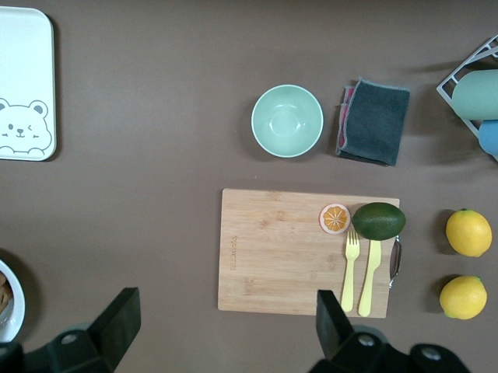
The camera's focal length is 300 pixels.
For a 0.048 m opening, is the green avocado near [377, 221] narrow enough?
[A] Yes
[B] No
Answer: B
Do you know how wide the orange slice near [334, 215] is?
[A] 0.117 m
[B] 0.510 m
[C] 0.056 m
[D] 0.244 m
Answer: C
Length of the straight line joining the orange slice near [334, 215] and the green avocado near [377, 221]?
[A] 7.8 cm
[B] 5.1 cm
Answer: A
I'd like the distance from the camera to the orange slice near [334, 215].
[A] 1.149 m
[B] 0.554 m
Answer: B
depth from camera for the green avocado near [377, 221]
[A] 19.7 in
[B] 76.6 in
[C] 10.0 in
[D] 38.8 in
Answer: A
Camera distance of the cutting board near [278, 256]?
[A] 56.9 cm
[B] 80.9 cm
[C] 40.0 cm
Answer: A
